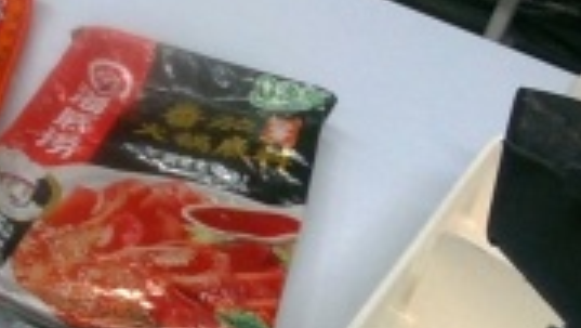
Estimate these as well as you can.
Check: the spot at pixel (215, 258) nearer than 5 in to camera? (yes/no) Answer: no
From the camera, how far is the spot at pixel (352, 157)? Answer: 15.7 in
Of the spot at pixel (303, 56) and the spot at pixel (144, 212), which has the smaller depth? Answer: the spot at pixel (144, 212)
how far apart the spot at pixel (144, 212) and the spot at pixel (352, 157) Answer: 5.7 in
